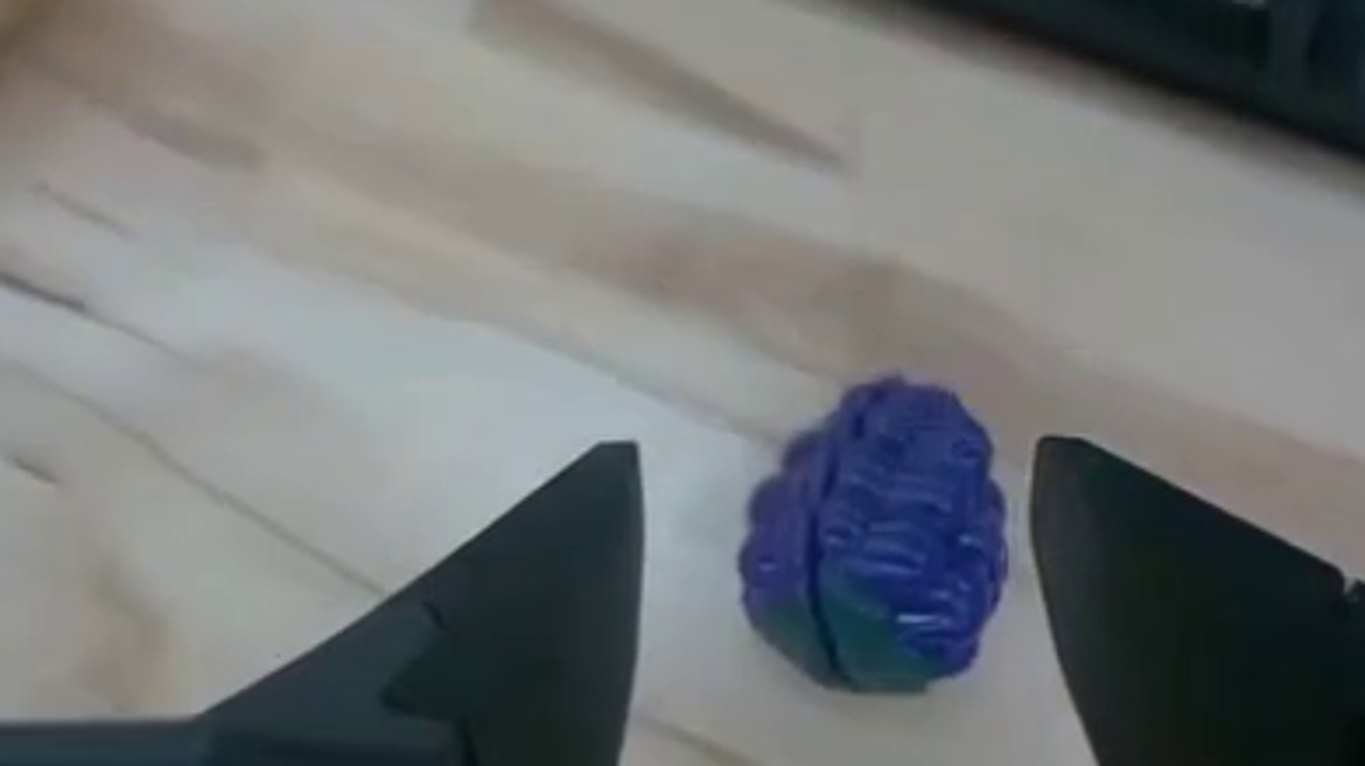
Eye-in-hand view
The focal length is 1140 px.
the bumpy purple berry width estimate	4.6 centimeters
